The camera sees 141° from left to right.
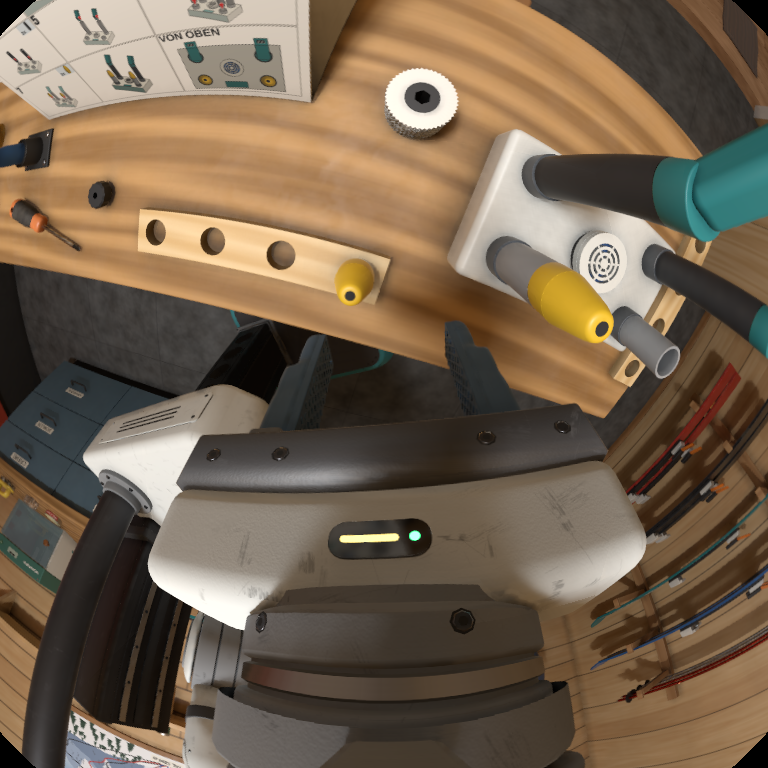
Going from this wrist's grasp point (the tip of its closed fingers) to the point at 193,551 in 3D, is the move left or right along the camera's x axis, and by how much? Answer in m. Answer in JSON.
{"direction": "left", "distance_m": 0.041}

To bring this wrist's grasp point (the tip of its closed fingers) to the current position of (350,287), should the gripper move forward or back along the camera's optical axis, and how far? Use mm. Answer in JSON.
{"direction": "forward", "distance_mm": 82}

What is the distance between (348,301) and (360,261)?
55 mm

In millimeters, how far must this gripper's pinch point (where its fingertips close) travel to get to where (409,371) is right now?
1188

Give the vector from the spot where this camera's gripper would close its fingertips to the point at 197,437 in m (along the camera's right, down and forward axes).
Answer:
(-0.168, 0.069, 0.080)

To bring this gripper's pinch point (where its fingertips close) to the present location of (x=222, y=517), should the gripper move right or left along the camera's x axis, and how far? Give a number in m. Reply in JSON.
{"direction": "left", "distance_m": 0.037}

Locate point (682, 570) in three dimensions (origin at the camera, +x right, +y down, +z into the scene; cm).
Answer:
(143.9, 89.9, 80.8)

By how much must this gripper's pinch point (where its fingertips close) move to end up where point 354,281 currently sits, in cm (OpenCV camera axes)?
(-2.6, -6.3, 8.4)

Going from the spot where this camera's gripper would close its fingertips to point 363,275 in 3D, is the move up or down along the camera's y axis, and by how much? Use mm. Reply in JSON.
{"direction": "up", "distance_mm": 73}

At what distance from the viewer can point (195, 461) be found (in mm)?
73

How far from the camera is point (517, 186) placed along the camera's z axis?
0.212 metres

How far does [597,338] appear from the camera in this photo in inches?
5.28

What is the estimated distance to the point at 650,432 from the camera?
1410 millimetres

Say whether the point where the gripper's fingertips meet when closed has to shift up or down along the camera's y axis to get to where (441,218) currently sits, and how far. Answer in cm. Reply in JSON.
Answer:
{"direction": "up", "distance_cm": 14.5}

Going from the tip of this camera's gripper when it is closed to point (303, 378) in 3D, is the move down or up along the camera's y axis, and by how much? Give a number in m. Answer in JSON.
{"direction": "down", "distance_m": 0.019}

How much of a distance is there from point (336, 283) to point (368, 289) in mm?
29

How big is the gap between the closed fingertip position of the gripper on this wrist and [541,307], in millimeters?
95

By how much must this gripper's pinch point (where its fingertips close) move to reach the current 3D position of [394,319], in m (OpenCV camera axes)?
(0.010, -0.052, 0.184)

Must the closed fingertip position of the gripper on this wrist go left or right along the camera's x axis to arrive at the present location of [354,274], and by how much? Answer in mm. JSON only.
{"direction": "left", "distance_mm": 27}

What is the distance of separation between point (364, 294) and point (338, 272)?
0.128 ft
